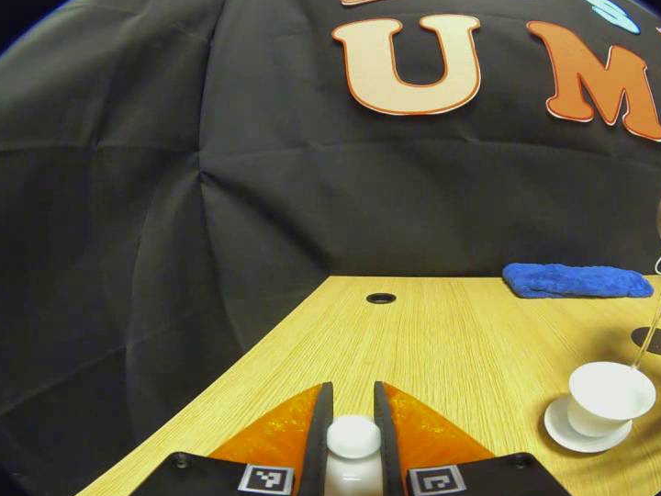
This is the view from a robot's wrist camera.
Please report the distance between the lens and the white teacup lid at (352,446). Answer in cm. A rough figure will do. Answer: 9 cm from the camera.
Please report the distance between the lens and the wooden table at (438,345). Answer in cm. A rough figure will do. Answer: 33 cm from the camera.
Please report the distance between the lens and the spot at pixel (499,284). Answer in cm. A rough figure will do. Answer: 54 cm from the camera.
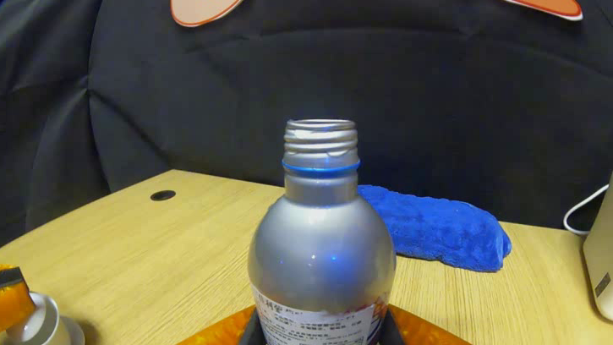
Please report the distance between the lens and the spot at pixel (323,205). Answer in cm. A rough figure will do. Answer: 8 cm from the camera.
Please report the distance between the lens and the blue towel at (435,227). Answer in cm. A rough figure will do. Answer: 27 cm from the camera.
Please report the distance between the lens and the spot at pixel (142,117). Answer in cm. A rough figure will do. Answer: 51 cm from the camera.
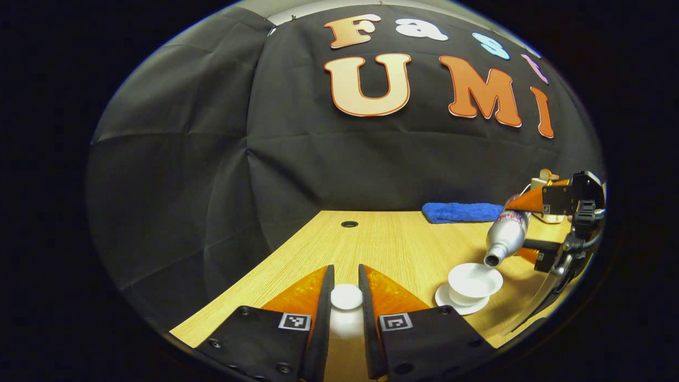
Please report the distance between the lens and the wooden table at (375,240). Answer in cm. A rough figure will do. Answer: 42 cm from the camera.
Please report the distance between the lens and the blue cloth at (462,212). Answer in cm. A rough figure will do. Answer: 46 cm from the camera.
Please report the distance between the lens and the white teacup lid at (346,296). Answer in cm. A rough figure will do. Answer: 9 cm from the camera.
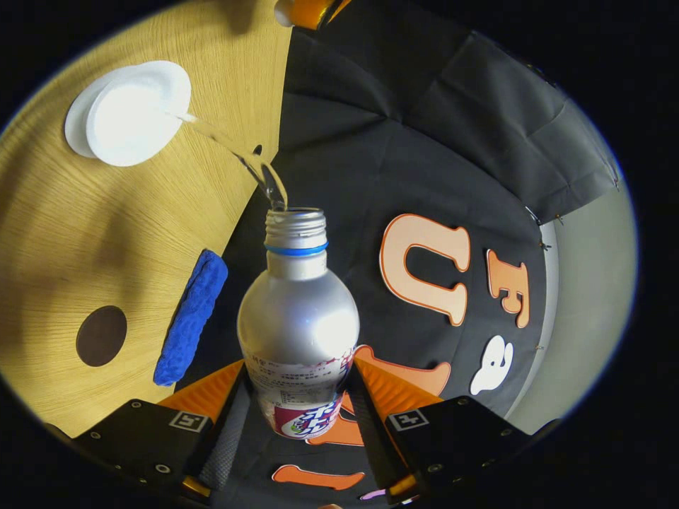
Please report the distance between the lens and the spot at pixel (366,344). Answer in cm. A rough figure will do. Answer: 43 cm from the camera.
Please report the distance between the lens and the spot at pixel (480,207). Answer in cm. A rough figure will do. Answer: 57 cm from the camera.
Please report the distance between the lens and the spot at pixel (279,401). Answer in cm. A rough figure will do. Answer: 9 cm from the camera.
